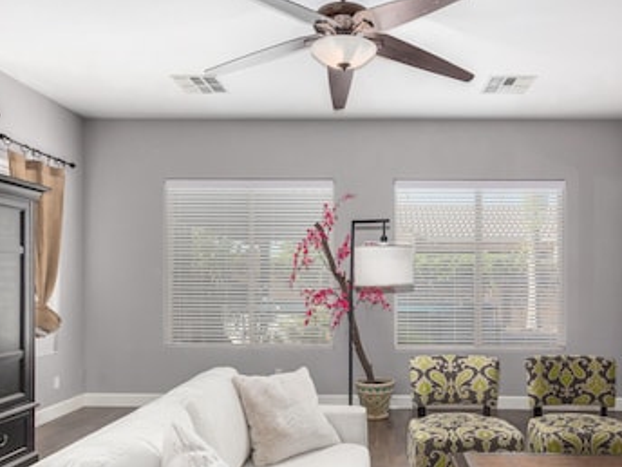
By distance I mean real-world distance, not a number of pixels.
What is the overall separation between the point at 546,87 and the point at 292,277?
278cm

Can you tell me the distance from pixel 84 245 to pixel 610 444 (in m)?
4.92

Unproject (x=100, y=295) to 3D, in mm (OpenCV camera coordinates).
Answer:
(-2006, 616, 6003)

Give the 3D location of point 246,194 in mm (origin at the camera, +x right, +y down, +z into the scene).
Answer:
(-602, -358, 5987)

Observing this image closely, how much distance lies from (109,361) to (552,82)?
4658 mm

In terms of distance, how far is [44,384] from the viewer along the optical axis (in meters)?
5.30

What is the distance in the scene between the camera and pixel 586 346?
5.49m

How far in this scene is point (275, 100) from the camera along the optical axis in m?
5.35

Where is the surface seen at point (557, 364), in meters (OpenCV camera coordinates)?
(1.61, 0.85, 3.78)

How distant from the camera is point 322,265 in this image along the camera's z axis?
5.78 metres

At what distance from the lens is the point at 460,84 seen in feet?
15.6

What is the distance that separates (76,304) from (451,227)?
3611 millimetres

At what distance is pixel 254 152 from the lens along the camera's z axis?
596cm

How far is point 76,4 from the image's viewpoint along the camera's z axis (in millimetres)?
3682

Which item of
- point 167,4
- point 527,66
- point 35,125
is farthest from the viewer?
point 35,125

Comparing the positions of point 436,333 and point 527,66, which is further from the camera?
point 436,333

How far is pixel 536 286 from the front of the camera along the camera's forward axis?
5651 mm

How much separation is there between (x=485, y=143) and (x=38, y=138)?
3920 mm

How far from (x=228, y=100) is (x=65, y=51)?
1.37m

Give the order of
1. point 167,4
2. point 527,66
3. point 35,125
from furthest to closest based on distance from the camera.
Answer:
1. point 35,125
2. point 527,66
3. point 167,4

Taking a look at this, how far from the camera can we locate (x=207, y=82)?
4919 millimetres

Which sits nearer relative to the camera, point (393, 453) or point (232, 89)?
point (393, 453)

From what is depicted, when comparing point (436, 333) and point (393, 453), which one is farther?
point (436, 333)
